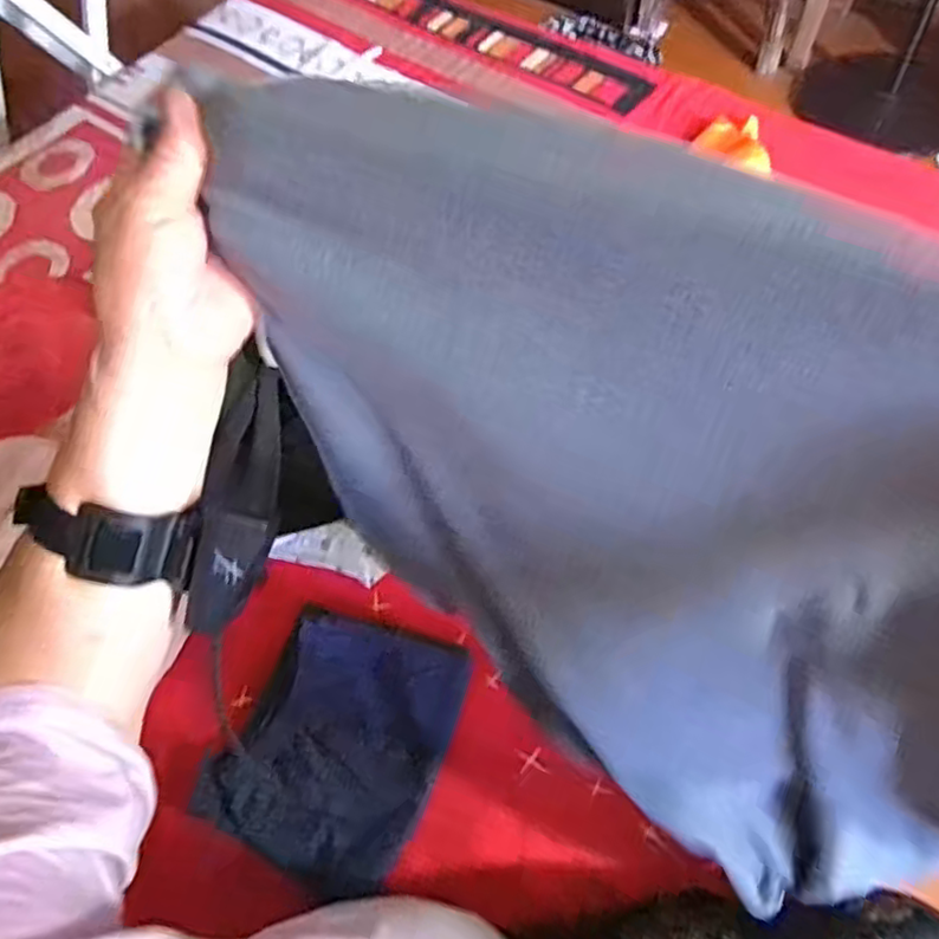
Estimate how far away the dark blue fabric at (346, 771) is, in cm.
69.4
